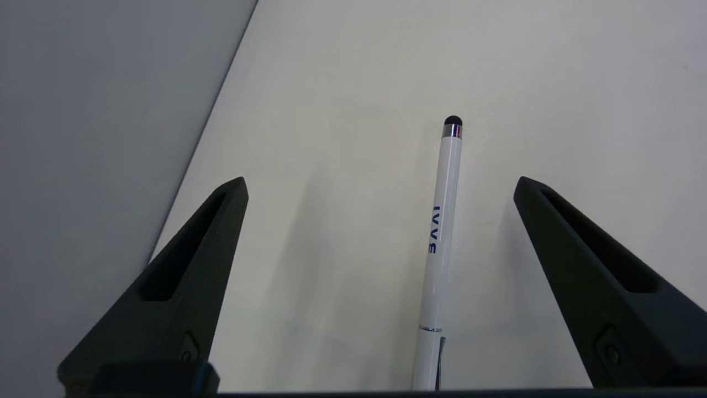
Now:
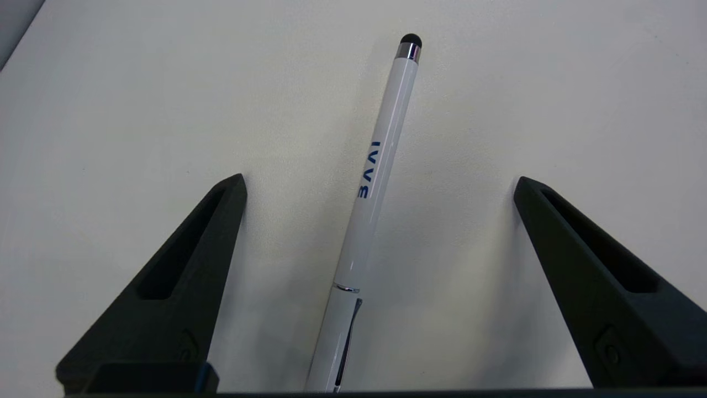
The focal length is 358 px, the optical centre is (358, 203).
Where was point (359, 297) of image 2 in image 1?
[442, 336]
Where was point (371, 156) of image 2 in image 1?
[434, 218]
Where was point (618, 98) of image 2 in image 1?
[659, 128]
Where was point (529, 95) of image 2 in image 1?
[568, 143]
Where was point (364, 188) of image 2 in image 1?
[433, 245]
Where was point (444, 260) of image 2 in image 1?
[514, 298]
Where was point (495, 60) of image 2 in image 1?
[530, 120]
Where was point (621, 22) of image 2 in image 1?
[647, 61]
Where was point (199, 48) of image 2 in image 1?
[297, 159]
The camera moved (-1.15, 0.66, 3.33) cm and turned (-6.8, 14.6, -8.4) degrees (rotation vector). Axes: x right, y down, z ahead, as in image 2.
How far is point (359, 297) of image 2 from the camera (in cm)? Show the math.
Same point in image 1: (442, 336)
Lens distortion: small
With the camera's turn undone = (442, 336) rotated by (6.8, -14.6, 8.4) degrees = (332, 291)
Disparity in x = 332 - 359 = -27 px
Pixels from centre = 332 - 358 = -26 px
Depth = (focal length * move right - pixels from centre * move ahead) / disparity = (358 * (-1.15) - (-26) * 3.33) / (-27) = (-411.7 - (-86.58)) / (-27) = -325.12 / (-27) = 12.0 cm
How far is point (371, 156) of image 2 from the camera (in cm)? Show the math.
Same point in image 1: (434, 218)
Lens distortion: small
With the camera's turn undone = (434, 218) rotated by (6.8, -14.6, 8.4) degrees = (342, 180)
Disparity in x = 342 - 371 = -29 px
Pixels from centre = 342 - 358 = -16 px
Depth = (focal length * move right - pixels from centre * move ahead) / disparity = (358 * (-1.15) - (-16) * 3.33) / (-29) = (-411.7 - (-53.28)) / (-29) = -358.42 / (-29) = 12.4 cm
